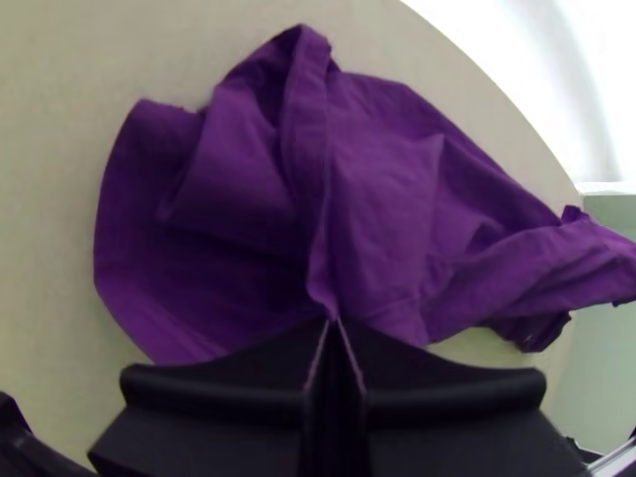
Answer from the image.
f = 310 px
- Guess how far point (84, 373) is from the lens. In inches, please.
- 4.6 in
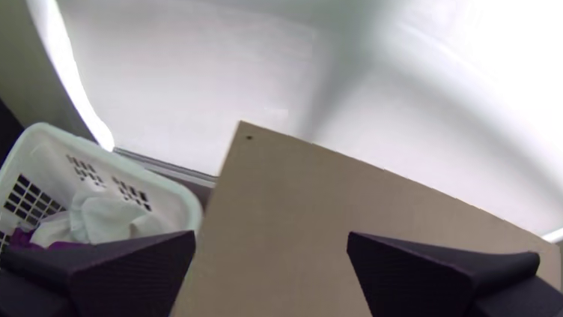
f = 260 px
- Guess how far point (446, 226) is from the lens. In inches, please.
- 15.5 in
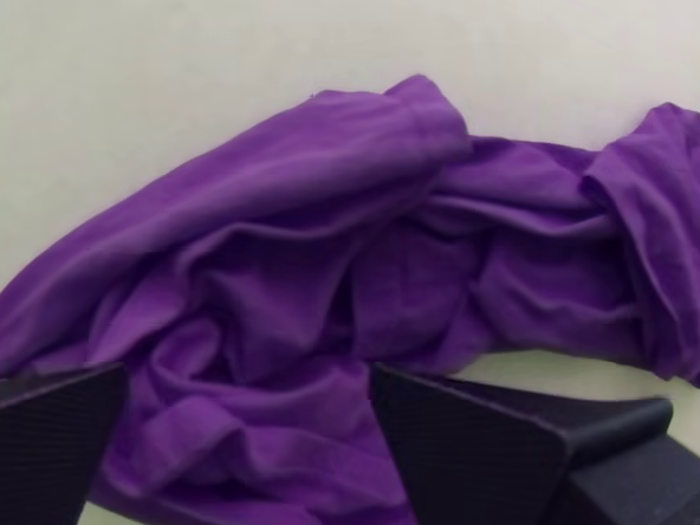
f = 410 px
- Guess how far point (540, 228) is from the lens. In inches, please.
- 6.7 in
